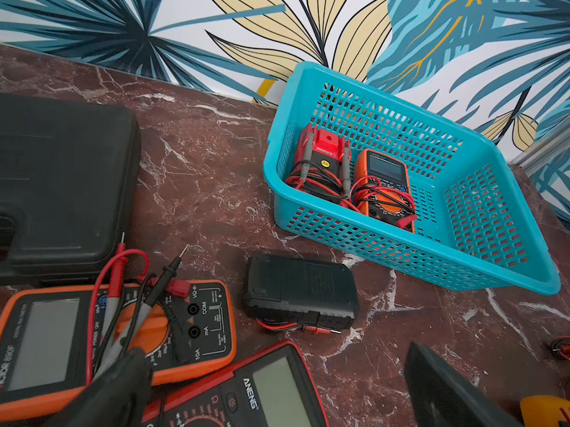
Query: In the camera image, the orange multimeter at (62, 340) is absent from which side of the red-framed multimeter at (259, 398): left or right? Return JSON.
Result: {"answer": "right"}
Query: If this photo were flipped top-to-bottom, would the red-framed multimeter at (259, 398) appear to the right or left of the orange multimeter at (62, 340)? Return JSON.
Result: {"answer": "right"}
